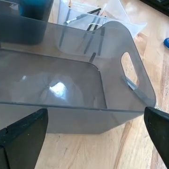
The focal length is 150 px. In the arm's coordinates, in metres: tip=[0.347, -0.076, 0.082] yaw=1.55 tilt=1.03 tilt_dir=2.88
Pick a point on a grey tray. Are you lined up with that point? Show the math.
Grey tray: at (47, 84)
Going straight down, the gripper lands at: (62, 146)
Gap right in the picture ~ -0.029 m
Gap up in the picture ~ 0.084 m
Picture right, in the arm's axes = (cos(yaw), sin(yaw)) = (cos(1.55), sin(1.55)) = (0.021, 1.000)
Picture up, in the arm's axes = (-sin(yaw), cos(yaw)) = (-1.000, 0.021)
Move = gap right * picture right + gap up * picture up = -0.029 * (0.021, 1.000) + 0.084 * (-1.000, 0.021) = (-0.085, -0.027) m
New position = tip + move = (0.347, -0.076) + (-0.085, -0.027) = (0.262, -0.103) m
Length of the move = sqrt((-0.085)**2 + (-0.027)**2) = 0.089 m
Lined up (within 0.02 m)? 0.089 >= 0.02, so no
